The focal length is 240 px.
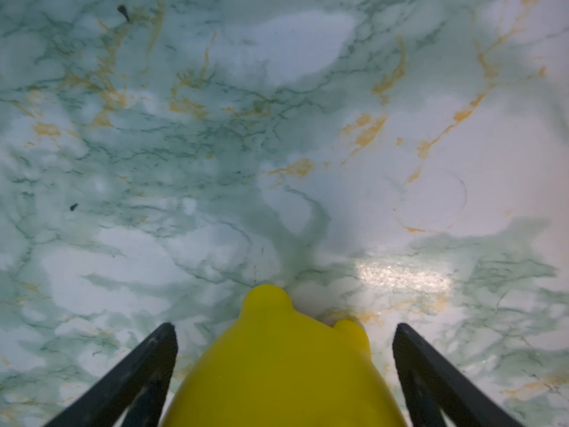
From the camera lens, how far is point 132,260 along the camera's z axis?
0.435ft

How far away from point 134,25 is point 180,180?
6.1 centimetres

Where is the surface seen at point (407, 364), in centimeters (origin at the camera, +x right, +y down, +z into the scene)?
(4.3, 4.9, 8.7)

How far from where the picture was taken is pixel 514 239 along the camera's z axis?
0.11 m

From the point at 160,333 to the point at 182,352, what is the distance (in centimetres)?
7.8

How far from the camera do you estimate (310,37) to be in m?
0.09

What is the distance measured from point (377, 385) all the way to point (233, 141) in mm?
102

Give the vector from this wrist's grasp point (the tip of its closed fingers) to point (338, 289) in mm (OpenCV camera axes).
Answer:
(30, -8, 32)

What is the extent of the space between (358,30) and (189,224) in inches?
4.32

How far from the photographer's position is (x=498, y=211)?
0.11 metres

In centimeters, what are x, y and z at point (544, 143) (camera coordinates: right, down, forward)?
(10.6, -2.7, 9.8)

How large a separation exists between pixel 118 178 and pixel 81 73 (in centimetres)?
4.5

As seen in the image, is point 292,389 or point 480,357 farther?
point 480,357

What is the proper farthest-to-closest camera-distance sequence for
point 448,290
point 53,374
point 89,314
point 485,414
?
1. point 53,374
2. point 89,314
3. point 448,290
4. point 485,414

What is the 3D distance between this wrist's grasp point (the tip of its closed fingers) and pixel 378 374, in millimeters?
37

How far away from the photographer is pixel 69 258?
0.442 feet

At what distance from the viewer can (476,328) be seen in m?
0.13

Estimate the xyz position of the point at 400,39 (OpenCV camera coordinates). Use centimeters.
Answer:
(4.4, -6.2, 8.9)

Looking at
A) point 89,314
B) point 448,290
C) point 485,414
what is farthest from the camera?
point 89,314

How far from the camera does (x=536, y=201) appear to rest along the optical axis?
4.21 inches

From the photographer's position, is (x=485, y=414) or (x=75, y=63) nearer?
(x=485, y=414)

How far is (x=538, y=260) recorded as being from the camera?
4.58 inches

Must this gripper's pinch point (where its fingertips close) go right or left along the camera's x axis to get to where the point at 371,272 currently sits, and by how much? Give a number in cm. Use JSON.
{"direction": "right", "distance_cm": 4.6}

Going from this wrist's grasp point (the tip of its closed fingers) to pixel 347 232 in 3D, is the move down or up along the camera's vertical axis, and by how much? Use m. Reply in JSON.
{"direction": "up", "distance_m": 0.037}

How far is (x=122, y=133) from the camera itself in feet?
0.35

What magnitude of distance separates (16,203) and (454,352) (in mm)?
251

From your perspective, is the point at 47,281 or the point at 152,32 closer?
the point at 152,32
